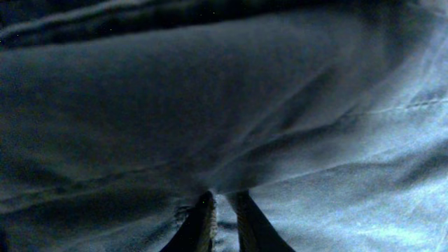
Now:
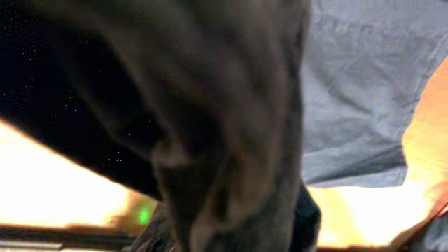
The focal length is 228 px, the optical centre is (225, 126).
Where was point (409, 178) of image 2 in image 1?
out of view
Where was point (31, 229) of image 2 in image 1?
out of view
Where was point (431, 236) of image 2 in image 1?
out of view
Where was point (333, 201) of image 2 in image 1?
out of view
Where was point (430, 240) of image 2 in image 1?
out of view
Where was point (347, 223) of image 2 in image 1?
out of view
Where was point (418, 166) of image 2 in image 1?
out of view
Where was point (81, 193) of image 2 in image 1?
out of view
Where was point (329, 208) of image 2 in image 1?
out of view
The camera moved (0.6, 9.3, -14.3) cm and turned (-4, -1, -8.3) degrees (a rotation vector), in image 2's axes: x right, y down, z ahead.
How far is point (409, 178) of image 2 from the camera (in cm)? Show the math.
In image 1: out of view, so can't triangulate
Depth: about 39.3 cm
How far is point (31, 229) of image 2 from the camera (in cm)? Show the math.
In image 1: out of view, so can't triangulate
Depth: about 31.1 cm
